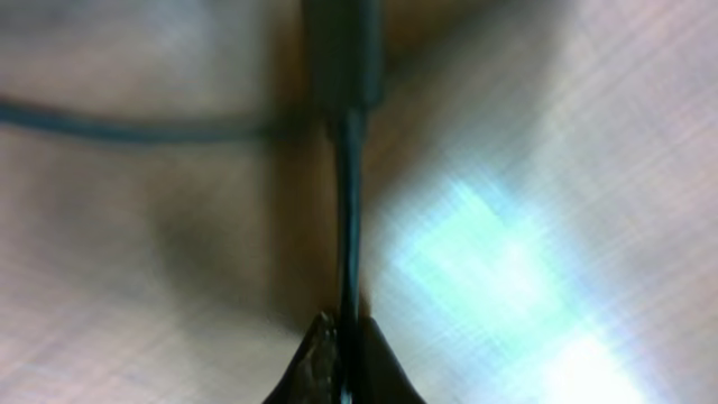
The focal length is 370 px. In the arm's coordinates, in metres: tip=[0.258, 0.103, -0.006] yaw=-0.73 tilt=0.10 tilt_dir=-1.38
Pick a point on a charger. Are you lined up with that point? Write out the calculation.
Charger: at (348, 225)
Spot straight below the gripper: (353, 320)
Gap right in the picture ≈ 0.000 m
Gap up in the picture ≈ 0.030 m
Picture right, in the arm's axes = (cos(yaw), sin(yaw)) = (cos(-0.73), sin(-0.73)) = (0.745, -0.667)
Picture up, in the arm's axes = (-sin(yaw), cos(yaw)) = (0.667, 0.745)
Move = gap right × picture right + gap up × picture up = 0.000 × (0.745, -0.667) + 0.030 × (0.667, 0.745) = (0.020, 0.022) m
Goal = tip + move = (0.258, 0.103) + (0.020, 0.022) = (0.278, 0.125) m
Length of the move = √(0.020² + 0.022²) = 0.030 m
Lined up (within 0.02 m)? 0.030 ≥ 0.02, so no
